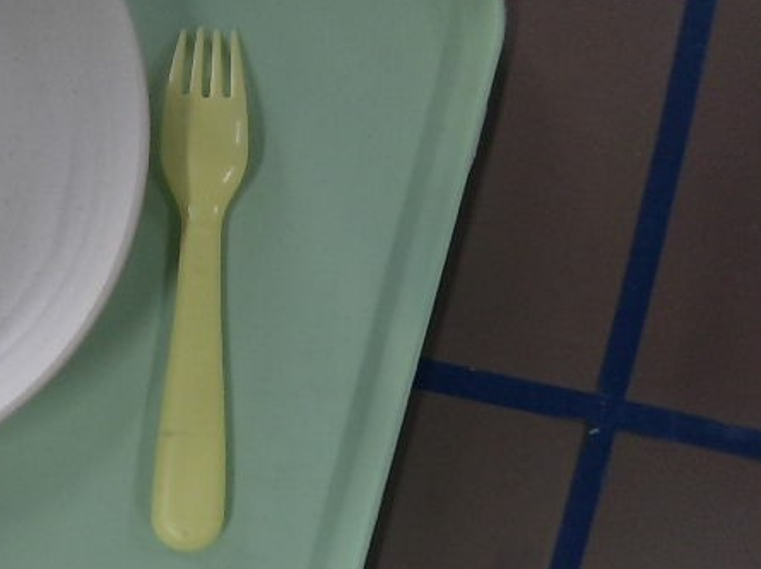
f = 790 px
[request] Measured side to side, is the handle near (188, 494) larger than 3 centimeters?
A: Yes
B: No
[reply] B
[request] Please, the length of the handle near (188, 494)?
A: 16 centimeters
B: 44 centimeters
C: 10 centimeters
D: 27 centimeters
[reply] C
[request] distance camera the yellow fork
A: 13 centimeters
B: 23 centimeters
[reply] B
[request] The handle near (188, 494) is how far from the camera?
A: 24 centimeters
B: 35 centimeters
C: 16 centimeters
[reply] A
